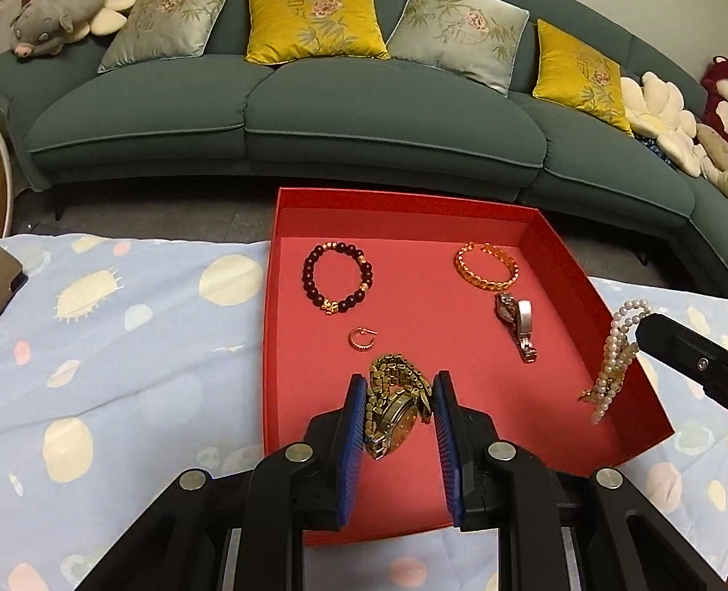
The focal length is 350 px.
Query: What's nearer the camera in this picture, the silver watch at (x=518, y=325) or the gold watch at (x=393, y=411)? Return JSON.
Result: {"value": "gold watch"}
Query: Tell me how far into the scene the long green sofa at (x=343, y=142) sits, measured from the camera. Use mm. Roughly is fine. Return JSON.
Result: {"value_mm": 691}
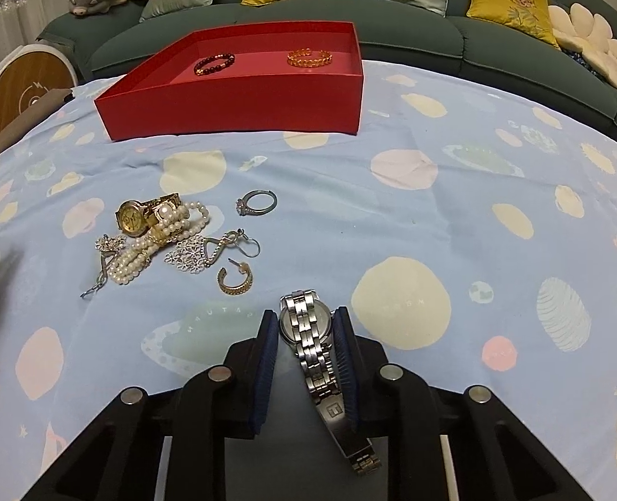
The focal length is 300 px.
Query: What's nearer the camera in this picture, the gold watch at (x=135, y=217) or the silver watch at (x=311, y=337)? Return JSON.
Result: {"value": "silver watch"}
Query: Tell me how far into the scene the spot at pixel (x=334, y=18) sits, measured from the camera. Use mm. Roughly is fine. Return JSON.
Result: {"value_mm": 672}
